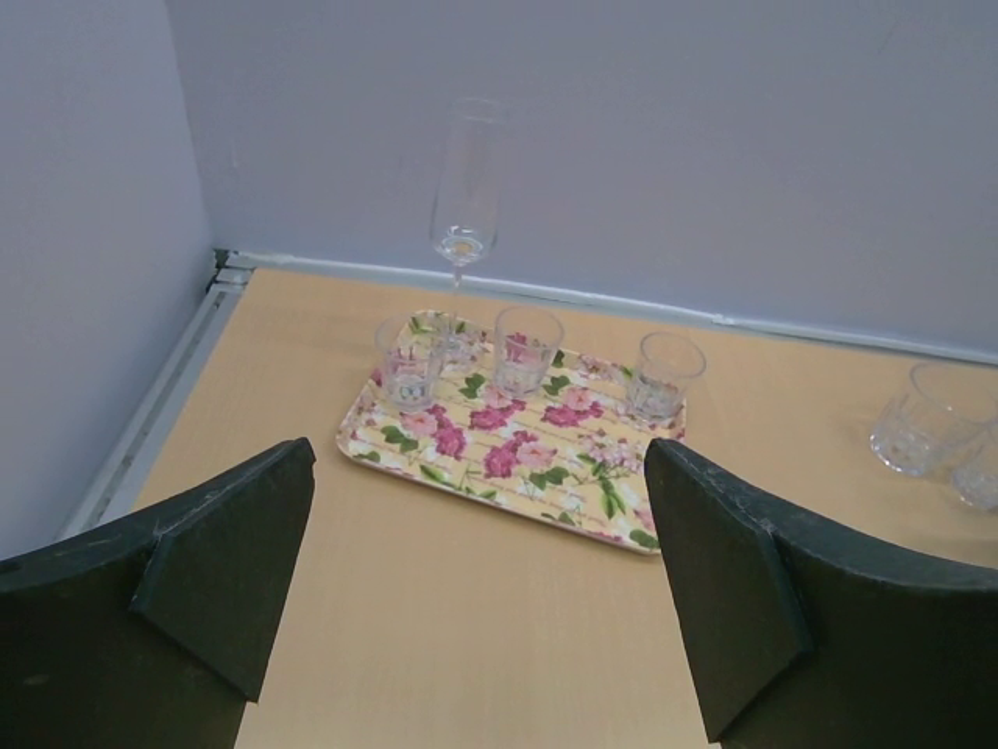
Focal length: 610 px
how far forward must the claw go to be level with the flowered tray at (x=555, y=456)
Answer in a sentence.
Counting only the direction the gripper points, the flowered tray at (x=555, y=456) is ahead of the jaw tips by 8.4 in.

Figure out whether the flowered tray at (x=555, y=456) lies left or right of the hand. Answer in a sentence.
With the gripper as reference, the flowered tray at (x=555, y=456) sits to the right.

